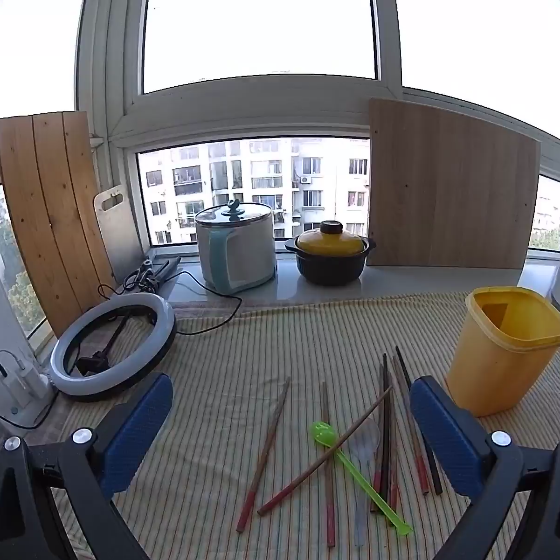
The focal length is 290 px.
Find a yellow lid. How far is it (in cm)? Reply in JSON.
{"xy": [329, 240], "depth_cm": 57.8}
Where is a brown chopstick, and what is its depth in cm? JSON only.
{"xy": [282, 396], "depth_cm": 35.0}
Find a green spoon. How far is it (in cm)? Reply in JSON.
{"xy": [324, 434], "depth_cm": 29.3}
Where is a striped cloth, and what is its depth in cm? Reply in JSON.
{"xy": [182, 504], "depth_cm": 22.1}
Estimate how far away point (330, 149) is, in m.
0.658
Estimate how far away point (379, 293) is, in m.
0.579
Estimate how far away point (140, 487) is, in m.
0.228
